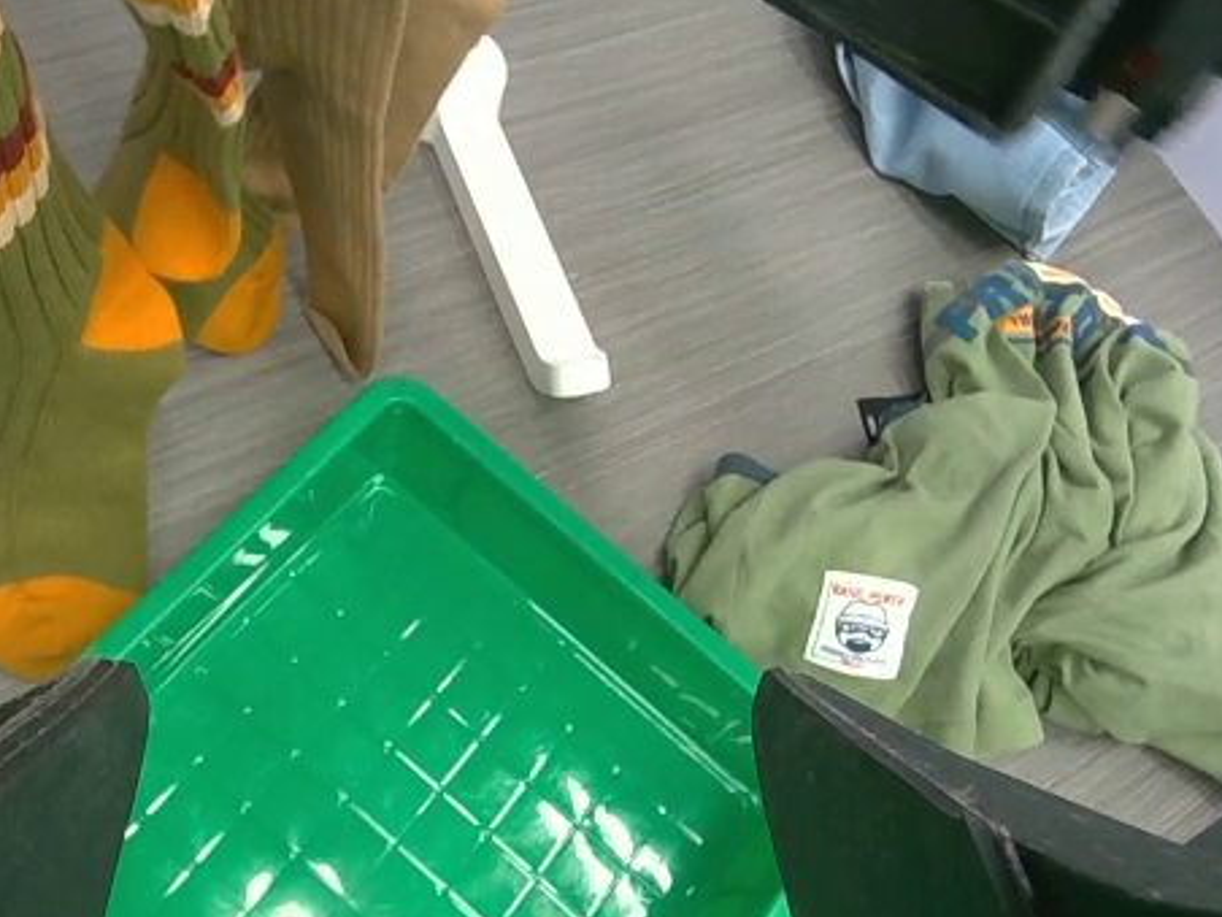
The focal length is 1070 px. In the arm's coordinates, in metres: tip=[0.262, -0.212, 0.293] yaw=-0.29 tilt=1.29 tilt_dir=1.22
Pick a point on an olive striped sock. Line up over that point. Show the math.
Olive striped sock: pixel (66, 353)
Going straight down, the gripper lands at: (307, 892)
Offset right in the image ≈ -0.091 m
Offset up in the image ≈ 0.147 m
Image right, in the arm's axes = (cos(yaw), sin(yaw)) = (cos(-0.29), sin(-0.29)) = (0.958, -0.286)
Image up, in the arm's axes = (-sin(yaw), cos(yaw)) = (0.286, 0.958)
Move = offset right · image right + offset up · image up = -0.091 · (0.958, -0.286) + 0.147 · (0.286, 0.958) = (-0.045, 0.167) m
Target = tip + move = (0.262, -0.212) + (-0.045, 0.167) = (0.217, -0.045) m
Distance to move = √((-0.045)² + 0.167²) = 0.173 m
Lined up to begin with (within 0.02 m)? 0.173 ≥ 0.02, so no
